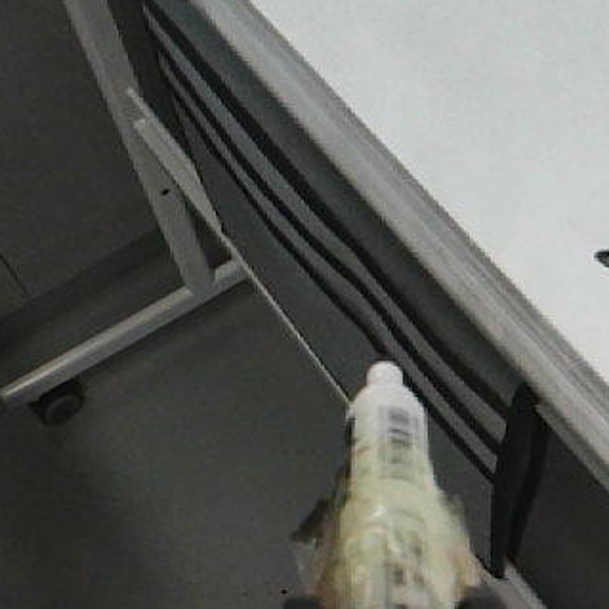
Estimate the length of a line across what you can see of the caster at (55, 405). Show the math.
Real size ≈ 6.7 cm
Opposite edges: (39, 417), (83, 388)
Size in the image = √((83 − 39)² + (417 − 388)²) = 53 px
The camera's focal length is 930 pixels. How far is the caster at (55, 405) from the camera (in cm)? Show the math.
Depth = focal length × real size / size in the image = 930 × 6.7 / 53 = 117.6 cm
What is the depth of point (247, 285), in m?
1.284
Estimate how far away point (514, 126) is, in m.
0.298
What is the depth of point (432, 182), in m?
0.327
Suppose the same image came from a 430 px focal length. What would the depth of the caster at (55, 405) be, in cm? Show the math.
Depth = focal length × real size / size in the image = 430 × 6.7 / 53 = 54.4 cm
